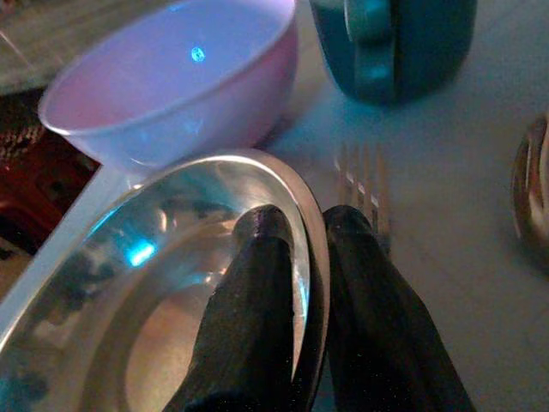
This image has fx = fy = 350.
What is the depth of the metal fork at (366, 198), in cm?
14.0
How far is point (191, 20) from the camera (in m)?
0.209
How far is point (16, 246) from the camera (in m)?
1.032
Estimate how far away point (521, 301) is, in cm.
9.9
